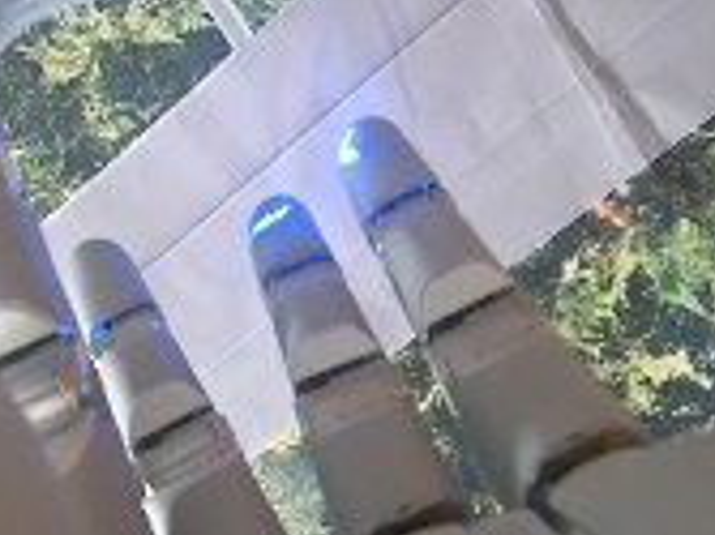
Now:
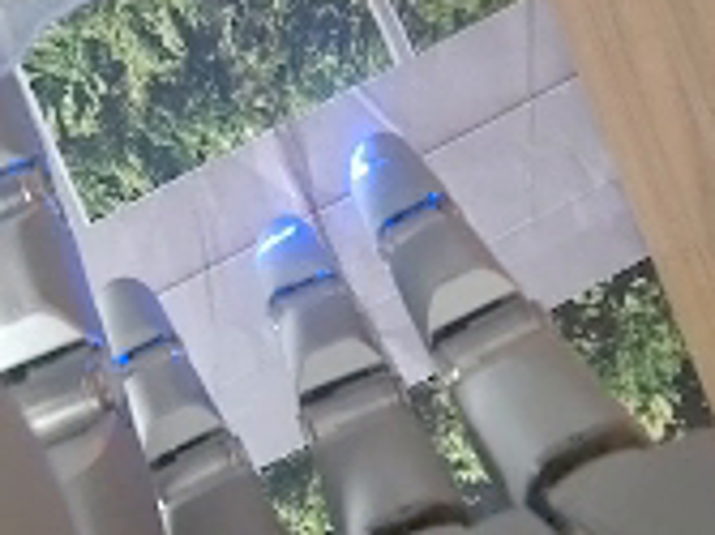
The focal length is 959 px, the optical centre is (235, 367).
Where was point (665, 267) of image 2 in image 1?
out of view
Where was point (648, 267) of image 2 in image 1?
out of view
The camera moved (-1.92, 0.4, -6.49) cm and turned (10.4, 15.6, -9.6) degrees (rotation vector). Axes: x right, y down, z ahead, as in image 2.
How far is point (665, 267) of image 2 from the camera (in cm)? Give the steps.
Match in image 1: out of view, so can't triangulate
Depth by eye ≈ 51.6 cm
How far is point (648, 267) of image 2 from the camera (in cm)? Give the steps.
Match in image 1: out of view, so can't triangulate
Depth by eye ≈ 53.1 cm
